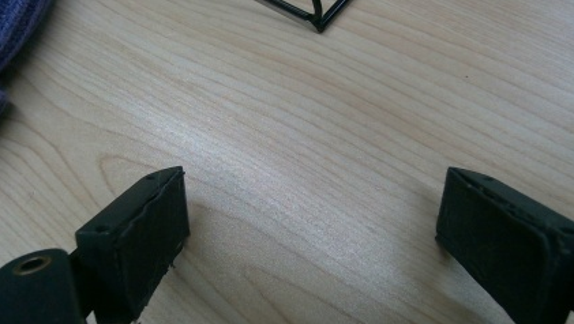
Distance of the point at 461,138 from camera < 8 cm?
No
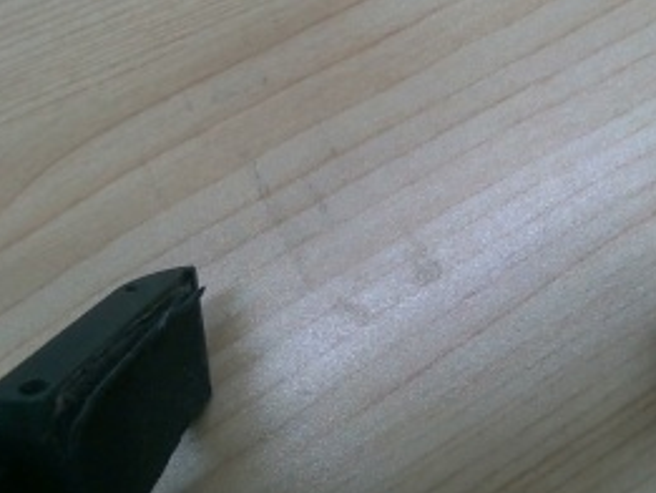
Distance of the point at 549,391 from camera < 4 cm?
No
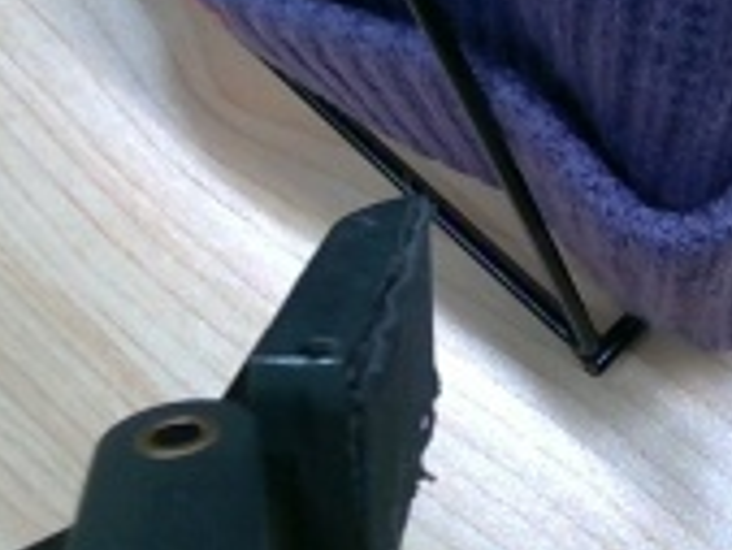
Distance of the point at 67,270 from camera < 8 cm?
No
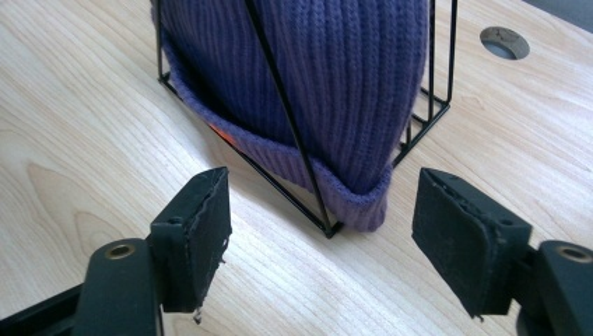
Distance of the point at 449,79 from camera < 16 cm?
No
